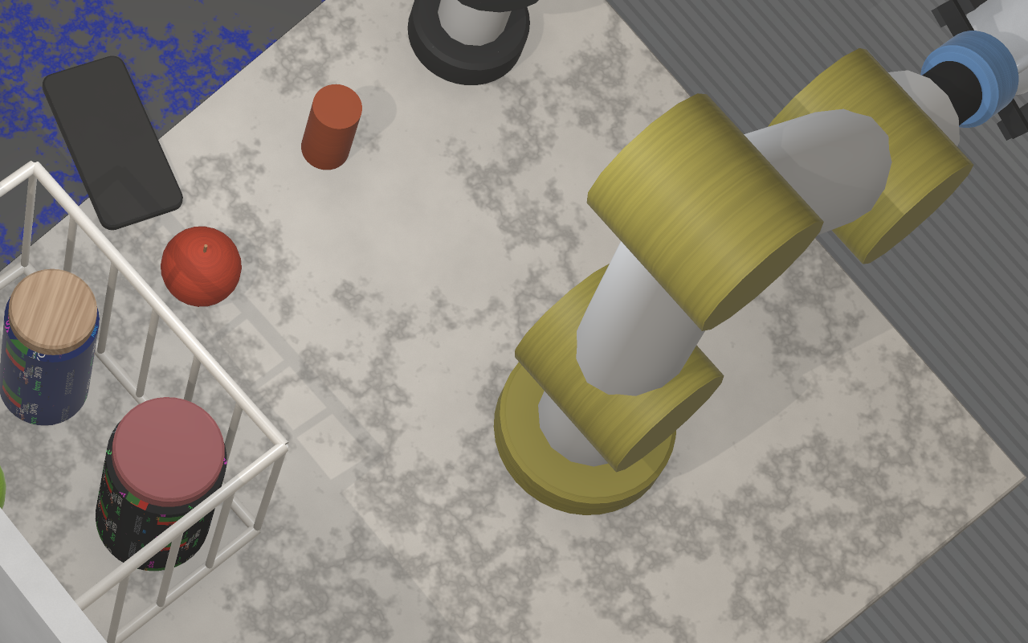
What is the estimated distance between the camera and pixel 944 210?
3.487 meters

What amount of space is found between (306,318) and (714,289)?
518 mm

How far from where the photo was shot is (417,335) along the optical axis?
238.6 cm

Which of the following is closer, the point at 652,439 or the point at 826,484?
the point at 652,439

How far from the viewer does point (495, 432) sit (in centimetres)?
235.5

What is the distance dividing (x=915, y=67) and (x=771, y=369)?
3.951ft

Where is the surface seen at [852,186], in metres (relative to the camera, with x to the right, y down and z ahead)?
(0.237, -0.094, 2.094)

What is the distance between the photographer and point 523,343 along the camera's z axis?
223.3cm

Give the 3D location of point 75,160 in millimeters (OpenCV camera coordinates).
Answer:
(-349, -128, 2380)

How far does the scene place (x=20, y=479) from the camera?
2.276 metres

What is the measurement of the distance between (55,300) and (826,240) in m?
1.447

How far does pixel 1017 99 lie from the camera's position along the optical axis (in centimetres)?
356.6

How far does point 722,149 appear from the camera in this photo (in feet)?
6.431

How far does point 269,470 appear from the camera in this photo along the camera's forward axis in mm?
2317

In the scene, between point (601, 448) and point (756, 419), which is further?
point (756, 419)

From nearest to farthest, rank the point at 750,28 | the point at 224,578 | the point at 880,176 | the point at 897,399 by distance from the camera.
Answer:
the point at 880,176 < the point at 224,578 < the point at 897,399 < the point at 750,28

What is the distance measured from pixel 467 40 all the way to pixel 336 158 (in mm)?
150
